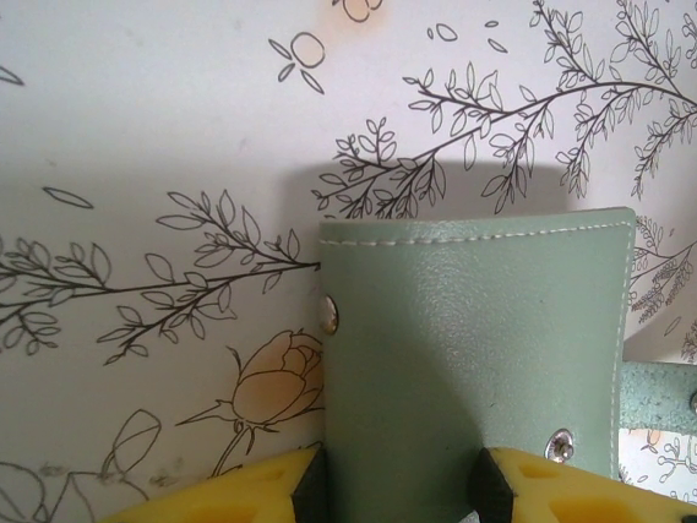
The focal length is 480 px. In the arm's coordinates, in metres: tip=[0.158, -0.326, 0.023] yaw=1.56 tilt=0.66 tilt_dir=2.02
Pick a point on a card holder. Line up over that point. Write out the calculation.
Card holder: at (477, 355)
Going straight down, the gripper lands at: (404, 469)
Error right in the picture ~ 0.010 m
Error up in the picture ~ 0.024 m
Picture right, in the arm's axes = (cos(yaw), sin(yaw)) = (cos(1.56), sin(1.56)) = (0.011, 1.000)
Picture up, in the arm's axes = (-sin(yaw), cos(yaw)) = (-1.000, 0.011)
Move = error right * picture right + error up * picture up = 0.010 * (0.011, 1.000) + 0.024 * (-1.000, 0.011) = (-0.024, 0.010) m
New position = tip + move = (0.158, -0.326) + (-0.024, 0.010) = (0.134, -0.316) m
Distance to move = sqrt((-0.024)**2 + 0.010**2) = 0.026 m
Lined up before moving (within 0.02 m)? 0.026 >= 0.02, so no
